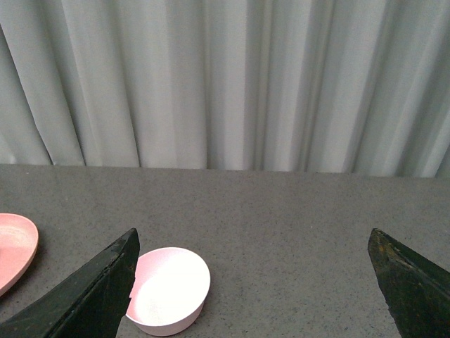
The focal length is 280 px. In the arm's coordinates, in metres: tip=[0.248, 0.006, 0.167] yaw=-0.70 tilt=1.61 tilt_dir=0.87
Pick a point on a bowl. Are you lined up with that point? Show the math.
Bowl: at (172, 282)
Going straight down, the gripper lands: below the picture
Error right in the picture ~ -0.092 m
Error up in the picture ~ 0.217 m
Picture right, in the arm's axes = (cos(yaw), sin(yaw)) = (cos(-0.70), sin(-0.70)) = (0.765, -0.644)
Picture up, in the arm's axes = (-sin(yaw), cos(yaw)) = (0.644, 0.765)
Move = error right * picture right + error up * picture up = -0.092 * (0.765, -0.644) + 0.217 * (0.644, 0.765) = (0.069, 0.225) m
Goal = tip + move = (0.248, 0.006) + (0.069, 0.225) = (0.317, 0.231) m
Length of the move = sqrt(0.069**2 + 0.225**2) = 0.235 m
Lined up (within 0.02 m)? 0.235 >= 0.02, so no
